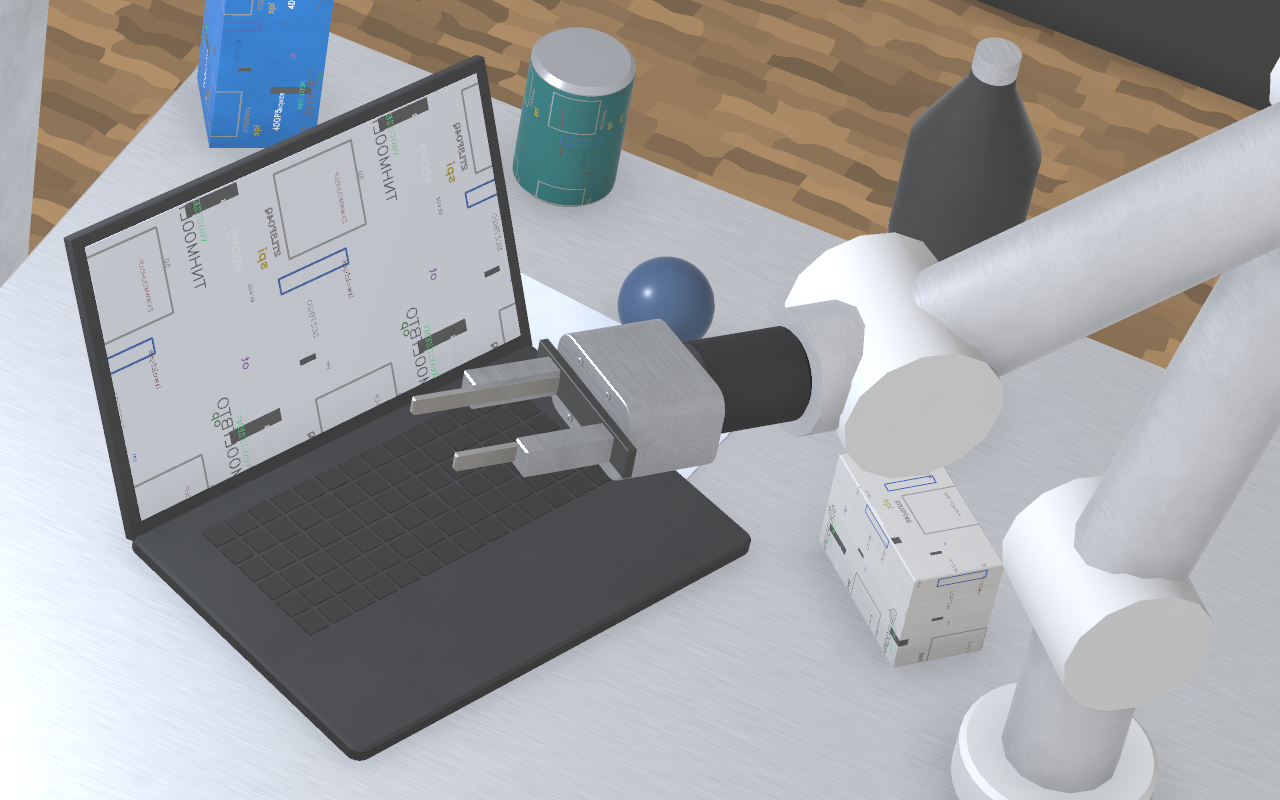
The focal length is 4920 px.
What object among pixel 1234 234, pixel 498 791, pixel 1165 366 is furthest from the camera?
pixel 1165 366

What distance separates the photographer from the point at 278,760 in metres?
3.048

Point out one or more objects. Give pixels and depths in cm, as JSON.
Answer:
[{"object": "box", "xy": [911, 561], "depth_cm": 314.6}, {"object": "laptop", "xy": [316, 443], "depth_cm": 323.8}]

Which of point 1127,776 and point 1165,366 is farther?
point 1165,366

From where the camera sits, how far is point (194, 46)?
467.8 cm

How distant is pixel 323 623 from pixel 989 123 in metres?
0.537

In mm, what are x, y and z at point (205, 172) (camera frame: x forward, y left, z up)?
(3450, 305, 160)

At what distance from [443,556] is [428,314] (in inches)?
7.33

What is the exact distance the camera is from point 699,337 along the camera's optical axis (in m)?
3.353

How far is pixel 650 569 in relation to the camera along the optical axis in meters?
3.202

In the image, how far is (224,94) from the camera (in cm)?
343.7

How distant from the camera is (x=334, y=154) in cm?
319.4

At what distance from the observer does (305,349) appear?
3.214 m

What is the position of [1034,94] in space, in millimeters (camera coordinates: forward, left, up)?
(4813, -386, 299)

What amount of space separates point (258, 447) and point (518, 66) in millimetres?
1568

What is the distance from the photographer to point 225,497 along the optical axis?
3.193 metres

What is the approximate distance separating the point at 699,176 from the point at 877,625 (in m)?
1.495

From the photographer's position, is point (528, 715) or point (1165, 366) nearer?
point (528, 715)
